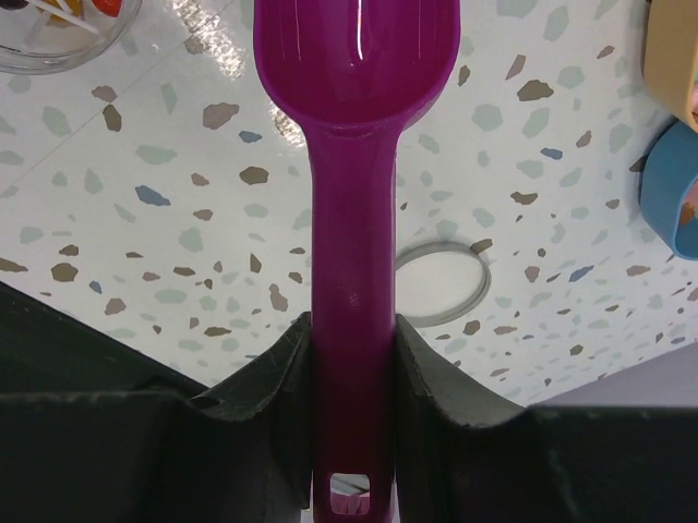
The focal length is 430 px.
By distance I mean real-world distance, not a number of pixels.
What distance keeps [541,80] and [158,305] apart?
0.939ft

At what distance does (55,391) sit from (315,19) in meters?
0.377

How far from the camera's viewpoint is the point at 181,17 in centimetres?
18.7

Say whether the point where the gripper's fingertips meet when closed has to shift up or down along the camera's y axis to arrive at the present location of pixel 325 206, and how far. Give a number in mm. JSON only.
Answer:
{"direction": "up", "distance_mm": 34}

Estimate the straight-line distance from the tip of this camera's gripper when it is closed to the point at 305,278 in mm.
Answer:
165

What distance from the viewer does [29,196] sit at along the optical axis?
0.235 meters

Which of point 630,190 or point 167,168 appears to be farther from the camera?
point 630,190

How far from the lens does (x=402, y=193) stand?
0.885ft

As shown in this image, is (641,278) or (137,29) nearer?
(137,29)

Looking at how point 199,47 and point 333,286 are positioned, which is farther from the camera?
point 199,47

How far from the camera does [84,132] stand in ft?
0.706

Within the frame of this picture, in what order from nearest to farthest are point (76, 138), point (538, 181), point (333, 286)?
point (333, 286), point (76, 138), point (538, 181)

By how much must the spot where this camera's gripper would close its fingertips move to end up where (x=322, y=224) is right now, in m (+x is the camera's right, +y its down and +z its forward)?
(-0.008, -0.029, -0.034)

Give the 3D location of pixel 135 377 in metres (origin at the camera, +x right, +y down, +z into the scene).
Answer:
(-0.187, 0.092, 0.359)

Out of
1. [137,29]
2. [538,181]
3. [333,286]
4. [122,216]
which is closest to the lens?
[333,286]

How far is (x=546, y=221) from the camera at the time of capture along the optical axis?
304 millimetres

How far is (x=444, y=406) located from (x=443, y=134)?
20.3cm

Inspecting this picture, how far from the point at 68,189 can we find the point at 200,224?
0.072 m

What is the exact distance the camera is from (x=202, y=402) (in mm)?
72

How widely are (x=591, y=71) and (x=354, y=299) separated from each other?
0.678 feet

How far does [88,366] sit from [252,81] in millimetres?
268

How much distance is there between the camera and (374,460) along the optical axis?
11.4cm

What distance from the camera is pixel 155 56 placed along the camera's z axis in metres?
0.196

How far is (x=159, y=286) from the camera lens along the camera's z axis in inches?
11.61

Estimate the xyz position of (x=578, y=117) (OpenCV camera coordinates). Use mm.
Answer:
(129, -88, 248)

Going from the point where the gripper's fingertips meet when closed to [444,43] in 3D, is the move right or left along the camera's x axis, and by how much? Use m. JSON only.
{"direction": "right", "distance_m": 0.026}

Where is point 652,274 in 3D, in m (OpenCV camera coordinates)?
(0.253, 0.005, 0.364)
